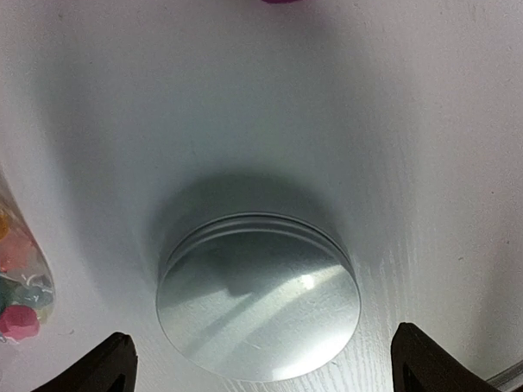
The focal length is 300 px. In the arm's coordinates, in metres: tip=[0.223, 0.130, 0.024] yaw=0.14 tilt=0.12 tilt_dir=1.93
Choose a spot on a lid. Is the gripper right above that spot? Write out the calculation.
Lid: at (260, 304)
Spot straight below the gripper: (258, 318)
Error right in the picture ≈ 0.001 m
Error up in the picture ≈ 0.007 m
Picture right, in the arm's axes = (cos(yaw), sin(yaw)) = (cos(0.14), sin(0.14)) = (0.990, 0.140)
Picture up, in the arm's axes = (-sin(yaw), cos(yaw)) = (-0.140, 0.990)
Move = error right × picture right + error up × picture up = 0.001 × (0.990, 0.140) + 0.007 × (-0.140, 0.990) = (0.000, 0.007) m
Goal = tip + move = (0.223, 0.130) + (0.000, 0.007) = (0.223, 0.137) m
Distance to move = √(0.000² + 0.007²) = 0.007 m
Lined up (within 0.02 m)? 0.007 < 0.02, so yes
